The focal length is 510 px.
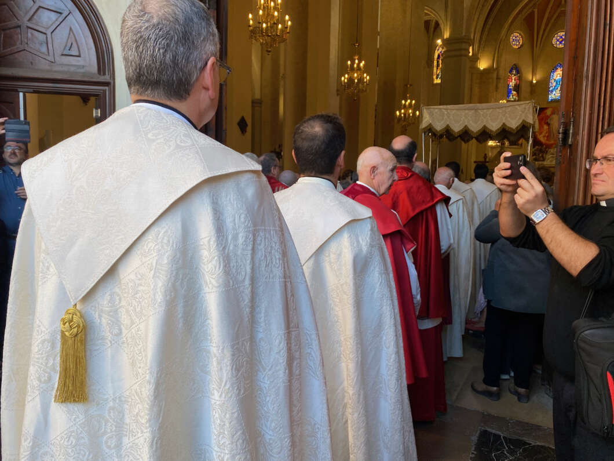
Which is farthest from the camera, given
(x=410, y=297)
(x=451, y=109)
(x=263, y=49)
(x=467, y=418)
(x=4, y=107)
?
(x=263, y=49)

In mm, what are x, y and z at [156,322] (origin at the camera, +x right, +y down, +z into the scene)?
(-366, 223, 1251)

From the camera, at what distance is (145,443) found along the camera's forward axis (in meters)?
1.27

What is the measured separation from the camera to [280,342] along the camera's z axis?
142 cm

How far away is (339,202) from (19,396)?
1.53m

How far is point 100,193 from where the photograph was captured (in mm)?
1271

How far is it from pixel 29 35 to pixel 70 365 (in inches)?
200

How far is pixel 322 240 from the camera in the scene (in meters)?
2.45

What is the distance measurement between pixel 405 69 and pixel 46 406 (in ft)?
49.5

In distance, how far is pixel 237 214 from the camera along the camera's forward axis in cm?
134

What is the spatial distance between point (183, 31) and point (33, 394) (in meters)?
1.00

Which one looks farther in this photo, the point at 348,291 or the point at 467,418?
the point at 467,418

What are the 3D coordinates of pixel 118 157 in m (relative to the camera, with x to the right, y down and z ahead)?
(-0.47, -0.18, 1.28)

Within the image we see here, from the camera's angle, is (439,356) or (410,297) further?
(439,356)

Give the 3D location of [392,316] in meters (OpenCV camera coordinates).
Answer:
(0.43, 0.43, 2.57)

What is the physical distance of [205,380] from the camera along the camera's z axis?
1324 mm

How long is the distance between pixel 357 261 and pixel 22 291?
147 centimetres

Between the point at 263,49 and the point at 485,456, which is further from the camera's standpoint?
the point at 263,49

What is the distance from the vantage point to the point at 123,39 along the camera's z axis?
1.33 metres

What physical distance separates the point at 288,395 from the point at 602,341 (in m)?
1.19

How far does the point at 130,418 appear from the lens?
129 cm

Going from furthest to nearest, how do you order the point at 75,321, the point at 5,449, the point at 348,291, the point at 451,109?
the point at 451,109 > the point at 348,291 > the point at 5,449 > the point at 75,321

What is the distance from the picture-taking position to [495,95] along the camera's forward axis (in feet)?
90.0
